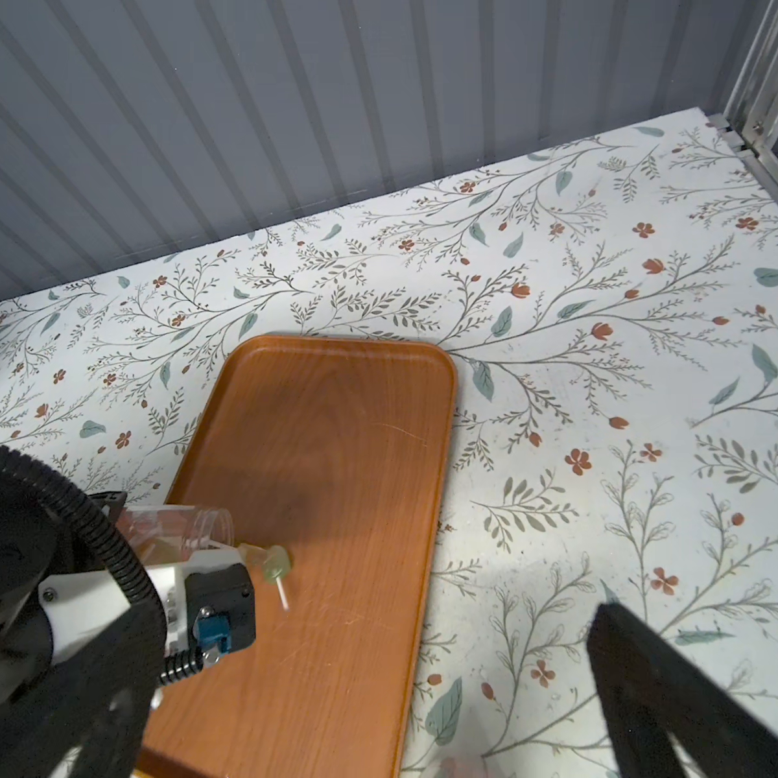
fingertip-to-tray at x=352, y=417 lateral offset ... Left by 2.7 cm
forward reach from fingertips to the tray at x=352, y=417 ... 24.8 cm
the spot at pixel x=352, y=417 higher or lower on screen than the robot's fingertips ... Higher
